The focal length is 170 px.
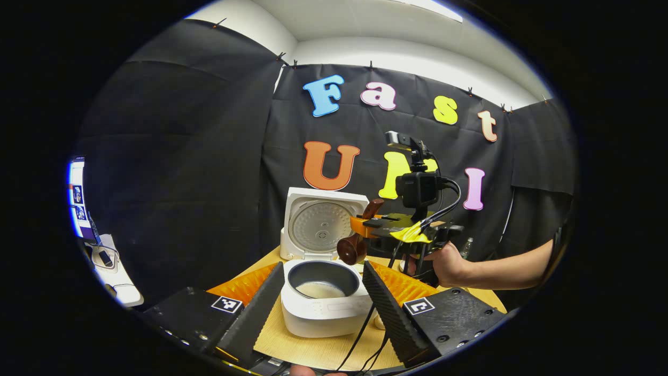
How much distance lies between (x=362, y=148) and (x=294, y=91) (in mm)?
614

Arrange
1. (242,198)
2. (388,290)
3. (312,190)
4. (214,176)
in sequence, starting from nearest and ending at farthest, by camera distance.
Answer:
(388,290) → (312,190) → (214,176) → (242,198)

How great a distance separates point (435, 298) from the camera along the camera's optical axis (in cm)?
6.3

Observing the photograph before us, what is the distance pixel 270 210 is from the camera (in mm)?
956

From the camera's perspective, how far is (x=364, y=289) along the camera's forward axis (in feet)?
1.16

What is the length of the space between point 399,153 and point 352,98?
46.5 cm

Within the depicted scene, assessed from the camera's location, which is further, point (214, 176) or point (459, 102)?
point (459, 102)

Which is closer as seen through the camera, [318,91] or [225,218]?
[225,218]

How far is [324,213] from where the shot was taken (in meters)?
0.45

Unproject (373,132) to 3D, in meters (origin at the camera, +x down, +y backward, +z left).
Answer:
(-0.353, -0.900, -0.225)

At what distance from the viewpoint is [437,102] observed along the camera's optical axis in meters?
0.79

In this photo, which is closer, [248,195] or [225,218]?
[225,218]

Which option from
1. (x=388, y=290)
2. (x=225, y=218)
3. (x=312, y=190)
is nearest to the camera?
(x=388, y=290)

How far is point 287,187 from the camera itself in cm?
93.7

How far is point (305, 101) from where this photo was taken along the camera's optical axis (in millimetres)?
918

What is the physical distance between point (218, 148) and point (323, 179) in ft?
1.92

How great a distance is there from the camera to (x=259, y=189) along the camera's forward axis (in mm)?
940

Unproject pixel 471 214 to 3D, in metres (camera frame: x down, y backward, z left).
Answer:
(0.176, -0.779, -0.835)

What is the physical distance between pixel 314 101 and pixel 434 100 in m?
0.75

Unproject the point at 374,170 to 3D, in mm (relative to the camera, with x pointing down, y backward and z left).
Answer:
(-106, -911, -221)

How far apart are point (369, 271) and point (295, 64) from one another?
1348 millimetres

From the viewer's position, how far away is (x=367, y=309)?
0.838 ft

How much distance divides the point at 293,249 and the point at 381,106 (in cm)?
94.2
